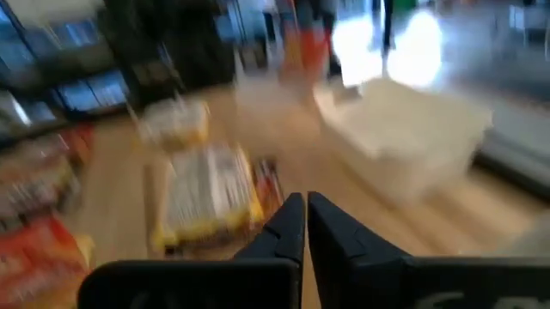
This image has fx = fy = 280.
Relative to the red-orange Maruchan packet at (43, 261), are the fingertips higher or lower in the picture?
higher
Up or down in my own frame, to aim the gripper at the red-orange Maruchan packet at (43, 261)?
down
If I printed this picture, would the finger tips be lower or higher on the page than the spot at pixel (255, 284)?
higher
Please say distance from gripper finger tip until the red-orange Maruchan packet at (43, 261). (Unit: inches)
11.2 in
